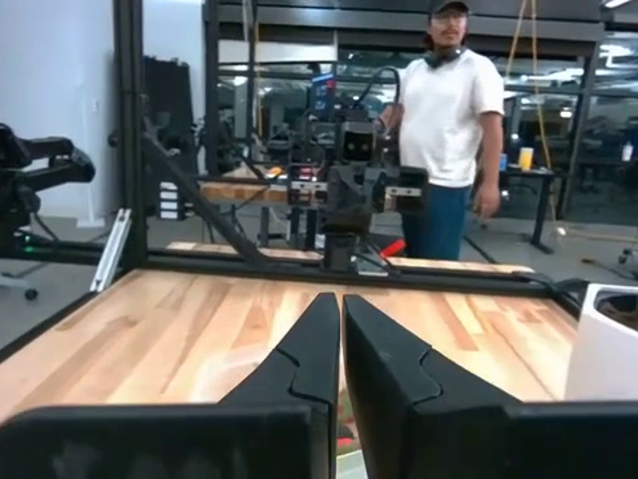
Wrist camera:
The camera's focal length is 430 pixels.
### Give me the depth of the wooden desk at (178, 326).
55.2 centimeters

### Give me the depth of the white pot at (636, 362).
30.0 centimeters

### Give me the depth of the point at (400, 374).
6.7 centimeters

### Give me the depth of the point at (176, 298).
63.4 centimeters

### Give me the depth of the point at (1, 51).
359.7 centimeters

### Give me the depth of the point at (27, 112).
372.5 centimeters

